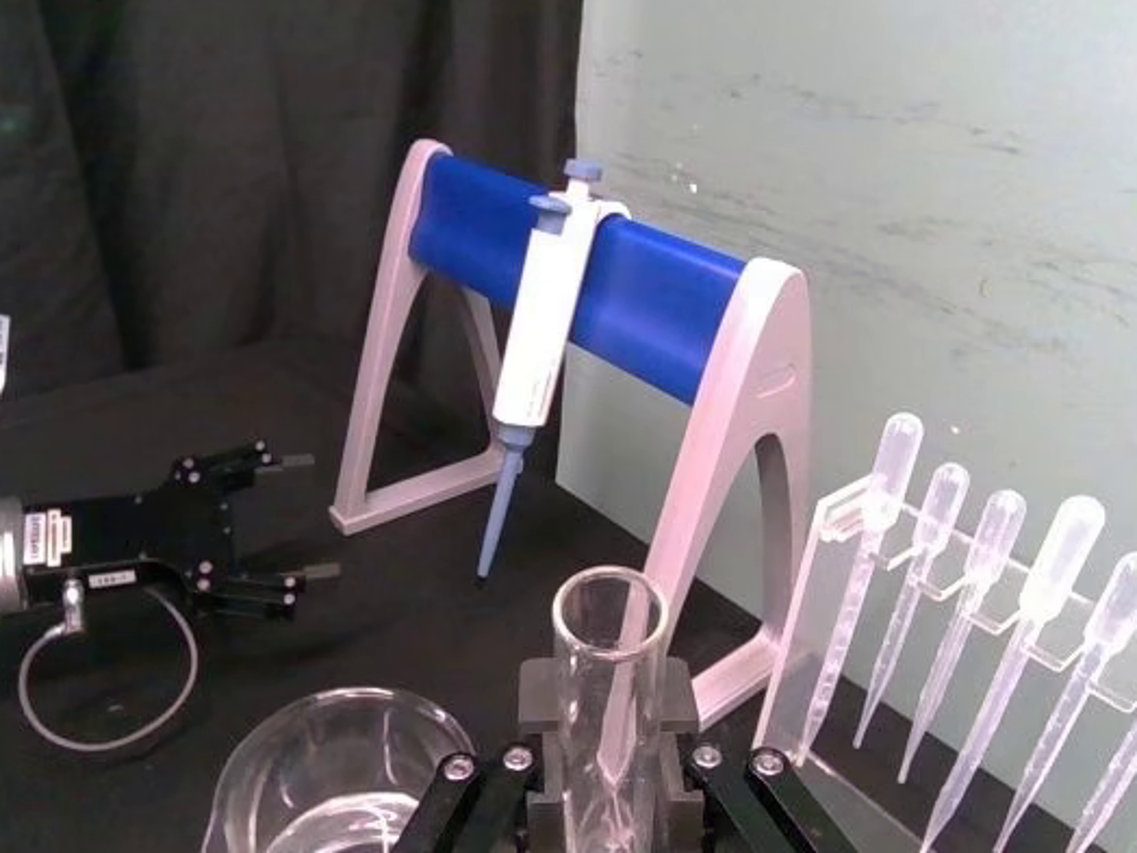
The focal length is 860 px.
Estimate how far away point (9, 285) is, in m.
0.730
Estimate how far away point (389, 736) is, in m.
0.362
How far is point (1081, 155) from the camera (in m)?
0.608
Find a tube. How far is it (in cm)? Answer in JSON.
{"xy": [610, 615], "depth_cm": 14.4}
